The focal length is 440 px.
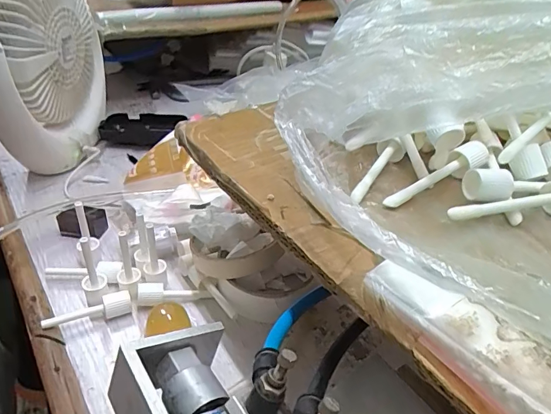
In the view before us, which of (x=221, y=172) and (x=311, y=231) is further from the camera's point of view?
(x=221, y=172)

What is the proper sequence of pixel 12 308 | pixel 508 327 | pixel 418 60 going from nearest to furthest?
pixel 508 327
pixel 418 60
pixel 12 308

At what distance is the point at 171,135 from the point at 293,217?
0.26 metres

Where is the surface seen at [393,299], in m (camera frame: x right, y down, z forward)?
(0.049, 0.039, 0.184)

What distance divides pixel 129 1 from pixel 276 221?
665mm

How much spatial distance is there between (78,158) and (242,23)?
36.0 cm

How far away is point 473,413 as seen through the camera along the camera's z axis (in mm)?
153

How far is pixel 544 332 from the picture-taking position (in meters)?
0.17

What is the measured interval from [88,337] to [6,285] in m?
0.88

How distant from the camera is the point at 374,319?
187 mm

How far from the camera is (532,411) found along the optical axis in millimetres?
138

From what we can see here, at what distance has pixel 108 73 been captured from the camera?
0.80m

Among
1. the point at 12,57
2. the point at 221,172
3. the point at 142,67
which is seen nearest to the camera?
the point at 221,172

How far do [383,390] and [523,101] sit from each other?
16.5cm

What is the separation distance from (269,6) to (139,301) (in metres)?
0.56

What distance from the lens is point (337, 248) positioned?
22.3 centimetres

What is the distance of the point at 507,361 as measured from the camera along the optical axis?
0.505 feet

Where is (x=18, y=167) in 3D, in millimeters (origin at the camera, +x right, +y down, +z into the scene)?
(-298, -46, 508)

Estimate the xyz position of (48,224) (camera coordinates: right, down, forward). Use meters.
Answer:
(-0.224, 0.018, 0.432)

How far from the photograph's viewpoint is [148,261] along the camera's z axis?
1.245 ft

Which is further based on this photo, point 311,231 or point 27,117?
point 27,117

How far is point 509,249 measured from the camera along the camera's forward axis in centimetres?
21.4
